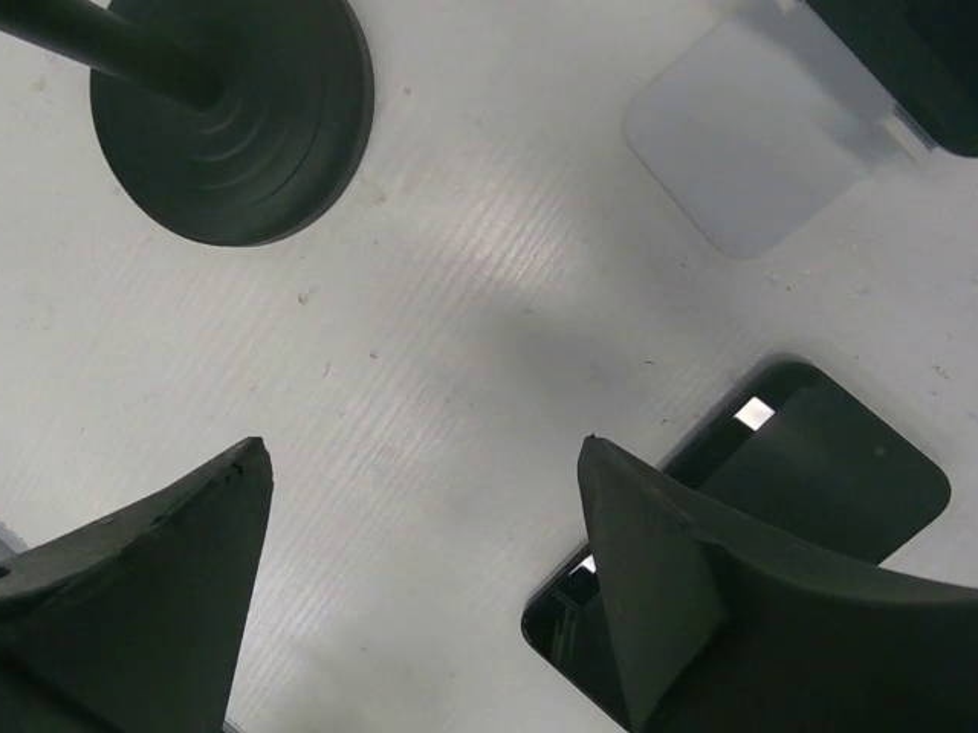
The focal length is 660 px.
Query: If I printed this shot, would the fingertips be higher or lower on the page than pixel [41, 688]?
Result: higher
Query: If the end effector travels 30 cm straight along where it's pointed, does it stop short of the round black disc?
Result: nope
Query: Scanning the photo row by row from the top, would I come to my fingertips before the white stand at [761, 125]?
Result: nope
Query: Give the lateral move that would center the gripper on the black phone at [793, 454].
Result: right by 12.4 cm
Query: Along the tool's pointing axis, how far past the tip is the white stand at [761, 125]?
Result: ~11.3 cm
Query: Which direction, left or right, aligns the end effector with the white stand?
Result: right
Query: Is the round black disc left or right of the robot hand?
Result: left
